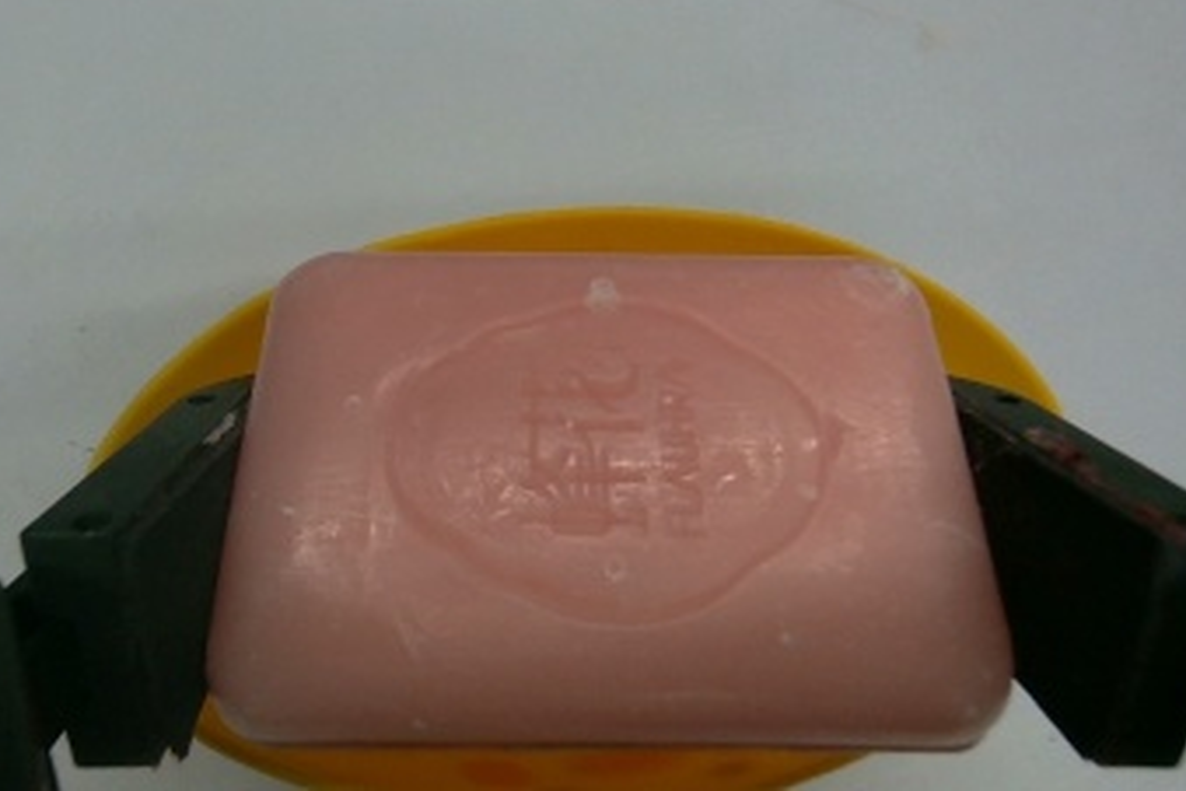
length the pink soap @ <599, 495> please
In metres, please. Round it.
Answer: 0.07 m
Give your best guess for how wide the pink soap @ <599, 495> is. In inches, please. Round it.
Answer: 2 in
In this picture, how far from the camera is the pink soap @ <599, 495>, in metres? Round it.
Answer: 0.07 m
